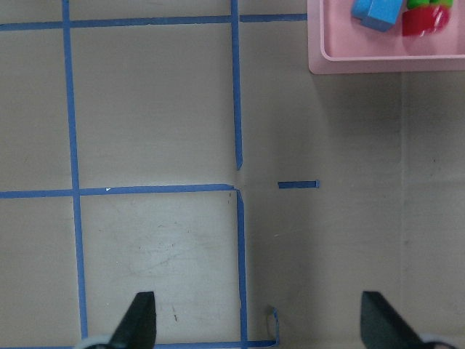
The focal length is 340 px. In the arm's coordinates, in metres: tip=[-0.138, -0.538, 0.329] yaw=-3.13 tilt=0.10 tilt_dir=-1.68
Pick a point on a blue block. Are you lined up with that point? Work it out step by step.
Blue block: pixel (383, 12)
Spot straight below the gripper: (242, 211)
Offset right in the image ≈ 0.189 m
Offset up in the image ≈ 0.265 m
Image right, in the arm's axes = (cos(yaw), sin(yaw)) = (cos(-3.13), sin(-3.13)) = (-1.000, -0.012)
Image up, in the arm's axes = (-sin(yaw), cos(yaw)) = (0.012, -1.000)
Move = offset right · image right + offset up · image up = 0.189 · (-1.000, -0.012) + 0.265 · (0.012, -1.000) = (-0.186, -0.267) m
Goal = tip + move = (-0.138, -0.538) + (-0.186, -0.267) = (-0.324, -0.805) m
Length of the move = √((-0.186)² + (-0.267)²) = 0.325 m
Lined up (within 0.02 m)? 0.325 ≥ 0.02, so no
